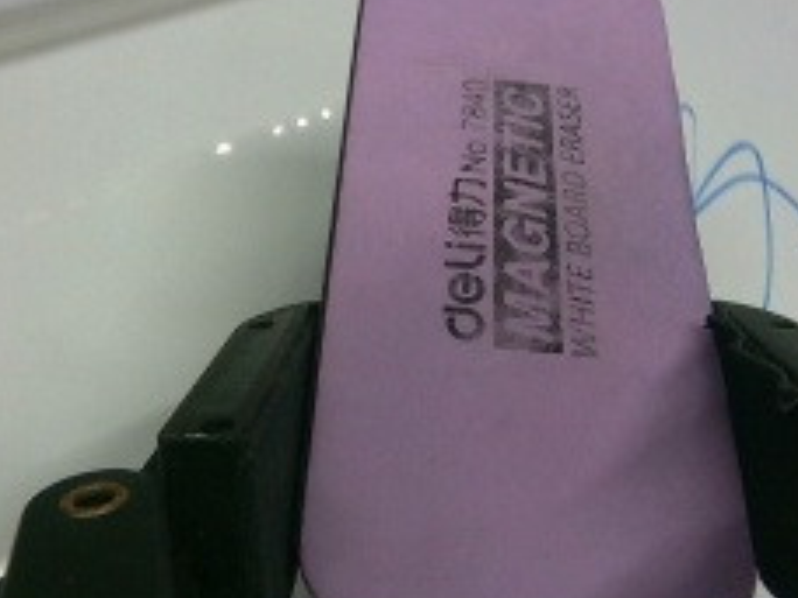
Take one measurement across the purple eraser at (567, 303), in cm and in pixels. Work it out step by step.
Physical span ≈ 4.5 cm
Edge pixels: (327, 293), (708, 310)
Span in pixels = √((708 − 327)² + (310 − 293)²) = 381 px
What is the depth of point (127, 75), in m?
0.181
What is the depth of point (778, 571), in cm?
7.7
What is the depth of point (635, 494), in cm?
8.1
